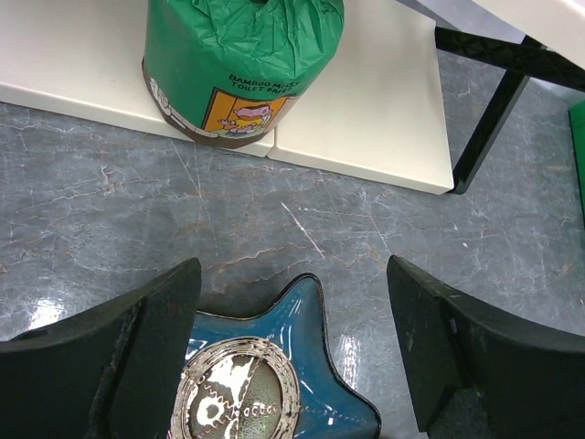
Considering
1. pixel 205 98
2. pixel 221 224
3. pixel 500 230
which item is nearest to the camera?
pixel 205 98

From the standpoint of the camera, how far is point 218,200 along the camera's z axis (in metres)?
0.311

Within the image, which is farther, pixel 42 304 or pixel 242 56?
pixel 42 304

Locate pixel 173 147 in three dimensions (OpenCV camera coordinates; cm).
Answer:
(-10.5, -6.2, 30.3)

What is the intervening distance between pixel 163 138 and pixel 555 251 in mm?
577

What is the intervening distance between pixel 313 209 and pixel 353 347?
5.40 inches

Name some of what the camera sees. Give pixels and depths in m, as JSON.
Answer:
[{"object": "bottom board", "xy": [375, 119], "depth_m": 0.387}]

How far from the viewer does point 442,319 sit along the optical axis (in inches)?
3.65

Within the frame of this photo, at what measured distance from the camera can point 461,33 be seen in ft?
1.450

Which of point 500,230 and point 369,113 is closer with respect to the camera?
point 369,113

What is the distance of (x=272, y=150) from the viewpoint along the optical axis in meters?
0.325

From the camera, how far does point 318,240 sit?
1.146ft

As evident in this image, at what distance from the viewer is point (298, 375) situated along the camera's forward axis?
0.974 feet

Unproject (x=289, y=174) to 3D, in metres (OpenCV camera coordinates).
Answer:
(-0.008, -0.046, 0.351)

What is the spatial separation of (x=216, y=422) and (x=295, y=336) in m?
0.086

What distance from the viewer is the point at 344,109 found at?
369mm

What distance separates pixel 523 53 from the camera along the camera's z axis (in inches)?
14.71

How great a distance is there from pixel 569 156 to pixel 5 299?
0.806 metres
